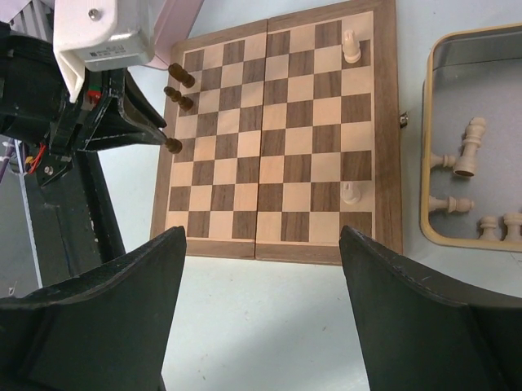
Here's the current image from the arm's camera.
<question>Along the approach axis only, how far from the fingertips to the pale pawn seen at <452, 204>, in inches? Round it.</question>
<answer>About 4 in along the axis.</answer>
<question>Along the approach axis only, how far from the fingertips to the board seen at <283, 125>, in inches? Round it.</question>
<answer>About 8 in along the axis.</answer>
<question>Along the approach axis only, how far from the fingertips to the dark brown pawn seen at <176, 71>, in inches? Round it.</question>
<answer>About 11 in along the axis.</answer>
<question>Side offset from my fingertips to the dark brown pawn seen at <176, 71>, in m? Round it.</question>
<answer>Maybe 0.10 m left.</answer>
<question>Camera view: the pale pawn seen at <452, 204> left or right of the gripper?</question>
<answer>My answer: right.</answer>
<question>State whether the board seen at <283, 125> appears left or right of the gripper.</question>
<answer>Pretty sure it's right.</answer>
